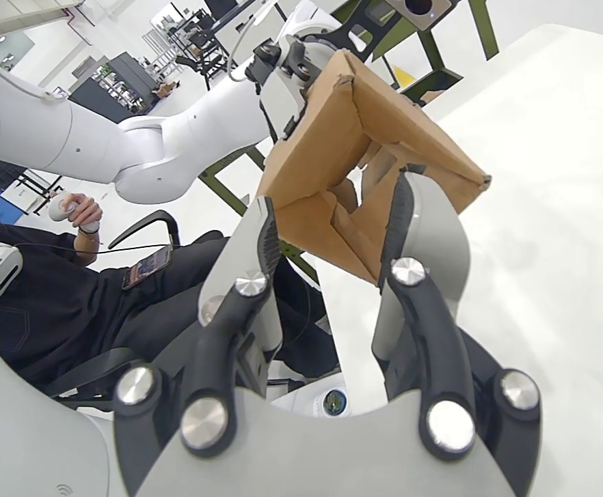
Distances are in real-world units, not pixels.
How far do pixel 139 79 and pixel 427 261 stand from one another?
5.23m

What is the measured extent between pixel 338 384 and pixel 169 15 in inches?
256.68

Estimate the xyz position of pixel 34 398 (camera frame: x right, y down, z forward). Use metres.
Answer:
(-0.209, 0.117, 0.281)

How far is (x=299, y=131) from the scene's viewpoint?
5.91 inches

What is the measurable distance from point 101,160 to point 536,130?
1.896 ft

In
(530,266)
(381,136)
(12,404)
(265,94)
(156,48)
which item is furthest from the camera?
(156,48)

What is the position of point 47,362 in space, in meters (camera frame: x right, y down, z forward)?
(-0.563, 0.252, 0.794)

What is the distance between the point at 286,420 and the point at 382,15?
0.941 ft

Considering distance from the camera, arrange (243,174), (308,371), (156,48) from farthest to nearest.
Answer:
(156,48), (243,174), (308,371)

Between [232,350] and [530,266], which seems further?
[530,266]

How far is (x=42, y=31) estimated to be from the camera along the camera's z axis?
510.6cm

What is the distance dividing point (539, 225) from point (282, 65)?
1.133 feet

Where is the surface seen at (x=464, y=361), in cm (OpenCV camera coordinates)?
(3.3, 2.3, 6.7)

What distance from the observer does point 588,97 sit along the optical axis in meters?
0.39

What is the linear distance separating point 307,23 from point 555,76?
0.43 meters

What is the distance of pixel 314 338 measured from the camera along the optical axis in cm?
93.9

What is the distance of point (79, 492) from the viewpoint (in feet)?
0.85

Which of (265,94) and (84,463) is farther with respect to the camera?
(84,463)

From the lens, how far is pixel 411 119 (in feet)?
0.42

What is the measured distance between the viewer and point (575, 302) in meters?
0.30

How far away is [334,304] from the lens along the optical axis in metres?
0.51

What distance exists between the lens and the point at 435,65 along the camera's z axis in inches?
36.48
